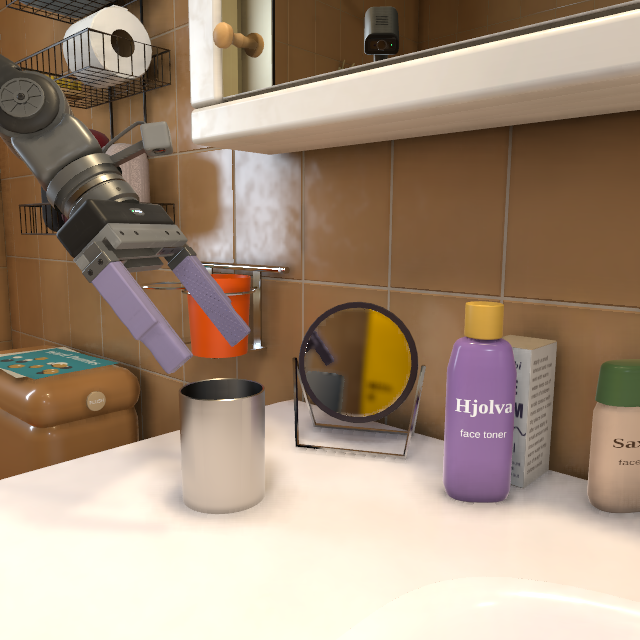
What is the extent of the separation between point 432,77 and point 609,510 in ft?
1.325

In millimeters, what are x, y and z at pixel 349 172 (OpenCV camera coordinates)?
(38, -190, 761)

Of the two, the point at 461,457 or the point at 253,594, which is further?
the point at 461,457

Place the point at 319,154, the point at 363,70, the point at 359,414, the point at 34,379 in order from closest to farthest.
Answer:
1. the point at 363,70
2. the point at 359,414
3. the point at 319,154
4. the point at 34,379

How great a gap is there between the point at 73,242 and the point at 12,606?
0.271m

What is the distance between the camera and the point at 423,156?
26.97 inches

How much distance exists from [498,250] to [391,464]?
0.254 meters

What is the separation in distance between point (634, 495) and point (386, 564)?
237mm

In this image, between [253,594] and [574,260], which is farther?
[574,260]

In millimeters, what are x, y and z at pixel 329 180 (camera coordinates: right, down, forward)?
(13, -185, 786)

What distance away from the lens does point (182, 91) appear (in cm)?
98.4

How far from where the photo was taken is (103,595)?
0.392m

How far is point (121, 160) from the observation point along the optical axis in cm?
53.6

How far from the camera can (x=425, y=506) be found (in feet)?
1.716

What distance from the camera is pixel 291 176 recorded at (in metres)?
0.832

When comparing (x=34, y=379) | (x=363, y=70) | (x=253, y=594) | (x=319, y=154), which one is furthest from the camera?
(x=34, y=379)

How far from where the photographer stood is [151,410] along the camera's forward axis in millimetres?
1156

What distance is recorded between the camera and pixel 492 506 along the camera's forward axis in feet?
1.719

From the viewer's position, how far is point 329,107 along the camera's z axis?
0.591 metres

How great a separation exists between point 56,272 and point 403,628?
1249 mm

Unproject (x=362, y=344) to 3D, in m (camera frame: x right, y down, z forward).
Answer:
(0.047, 0.027, 0.661)

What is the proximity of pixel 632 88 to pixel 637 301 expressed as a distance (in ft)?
0.642
